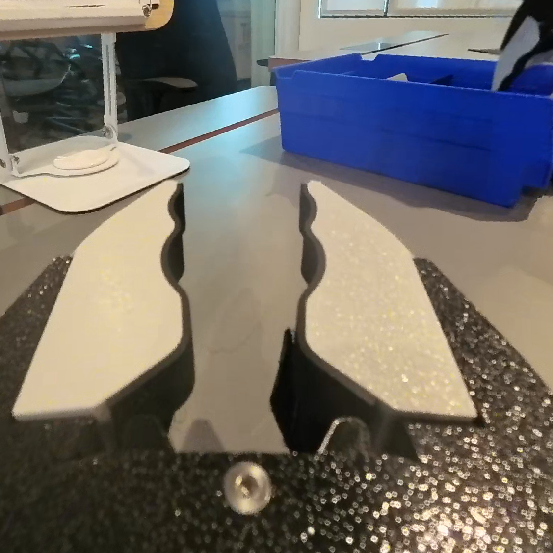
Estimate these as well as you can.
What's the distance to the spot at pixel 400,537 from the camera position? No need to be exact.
Approximately 5 centimetres
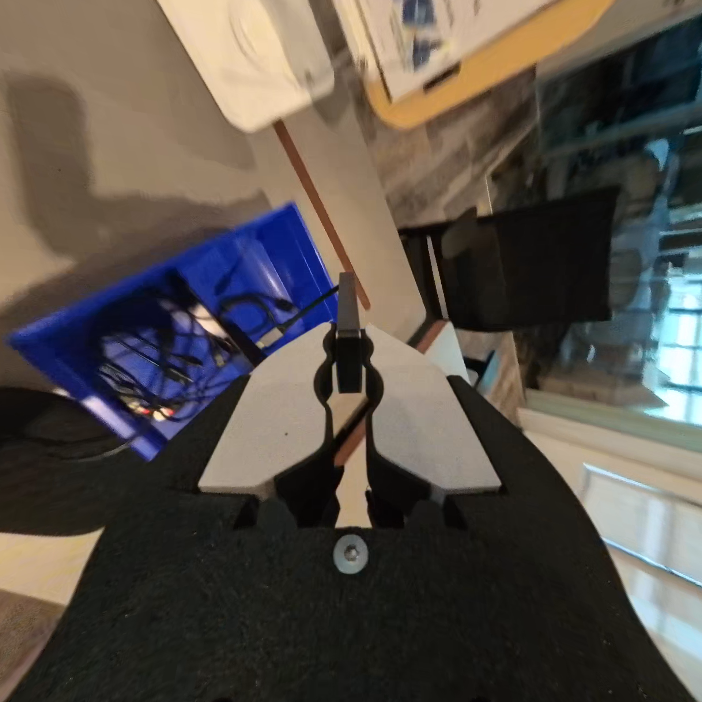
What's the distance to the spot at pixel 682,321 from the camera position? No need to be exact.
Approximately 369 centimetres
